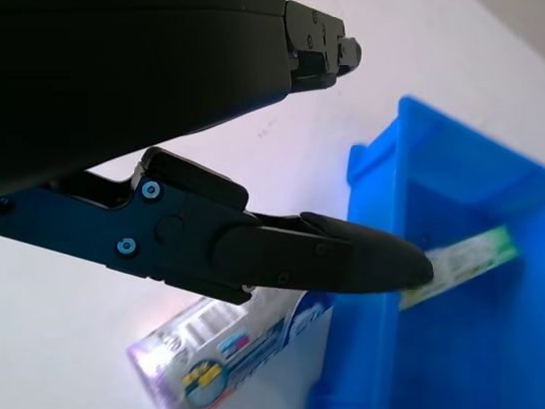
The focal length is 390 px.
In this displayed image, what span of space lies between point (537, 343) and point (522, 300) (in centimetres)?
3.3

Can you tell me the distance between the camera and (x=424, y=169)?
32.5cm

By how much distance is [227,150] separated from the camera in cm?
29.5

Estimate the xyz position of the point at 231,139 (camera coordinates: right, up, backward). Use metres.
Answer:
(-0.031, 0.049, -0.298)

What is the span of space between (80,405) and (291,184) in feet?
0.642

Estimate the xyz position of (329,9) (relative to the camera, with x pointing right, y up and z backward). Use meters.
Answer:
(0.055, 0.190, -0.376)

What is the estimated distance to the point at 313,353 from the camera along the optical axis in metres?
0.265

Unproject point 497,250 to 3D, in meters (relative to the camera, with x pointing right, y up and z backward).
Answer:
(0.174, -0.035, -0.308)

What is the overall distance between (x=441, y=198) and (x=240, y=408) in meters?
0.234

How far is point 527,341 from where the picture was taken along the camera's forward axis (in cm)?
29.6

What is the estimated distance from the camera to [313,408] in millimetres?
250

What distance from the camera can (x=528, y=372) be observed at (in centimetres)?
28.9

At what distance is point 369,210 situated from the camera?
0.908 feet

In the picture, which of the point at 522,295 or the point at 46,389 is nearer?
the point at 46,389

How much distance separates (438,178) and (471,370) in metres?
0.150

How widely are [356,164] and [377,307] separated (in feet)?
0.423

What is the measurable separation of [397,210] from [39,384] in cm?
22.5

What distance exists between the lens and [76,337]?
0.727 feet

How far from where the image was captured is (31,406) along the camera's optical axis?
205 mm

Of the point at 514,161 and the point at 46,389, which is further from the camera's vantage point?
the point at 514,161

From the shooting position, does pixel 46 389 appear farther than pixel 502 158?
No
